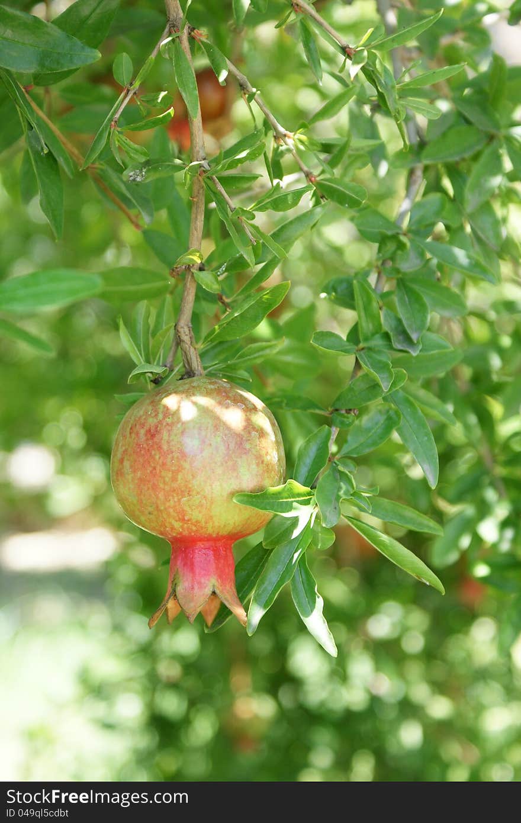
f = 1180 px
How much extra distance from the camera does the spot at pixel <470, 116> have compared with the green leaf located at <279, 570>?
156 millimeters

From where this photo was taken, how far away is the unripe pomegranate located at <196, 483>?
492 millimeters

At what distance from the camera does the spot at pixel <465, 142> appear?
663 millimeters

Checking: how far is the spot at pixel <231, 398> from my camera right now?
509 millimeters

